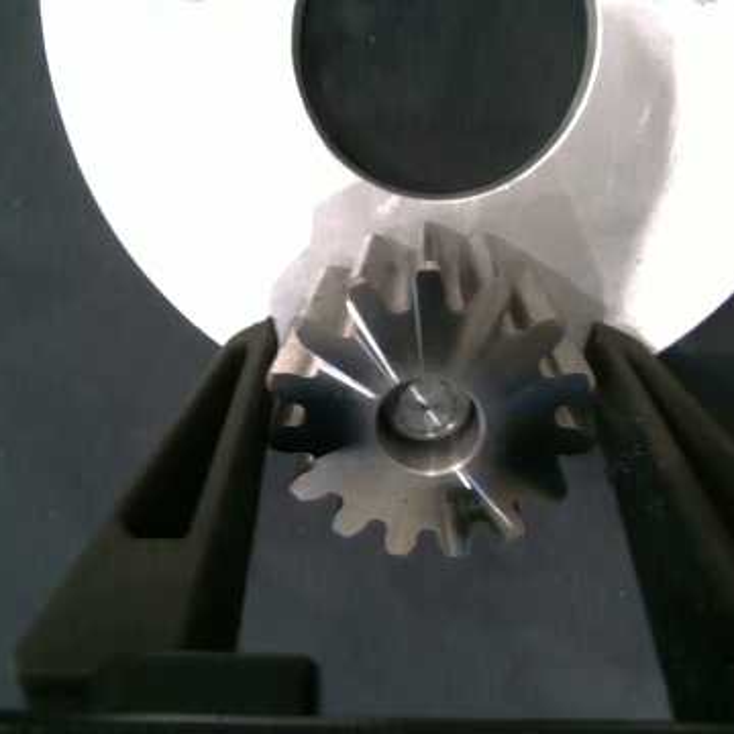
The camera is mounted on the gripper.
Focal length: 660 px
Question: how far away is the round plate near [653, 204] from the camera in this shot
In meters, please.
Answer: 0.120 m

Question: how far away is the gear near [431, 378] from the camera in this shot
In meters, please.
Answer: 0.101 m

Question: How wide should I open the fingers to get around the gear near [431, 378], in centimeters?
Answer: 4.9 cm

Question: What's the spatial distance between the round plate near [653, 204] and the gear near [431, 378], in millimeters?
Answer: 56 mm

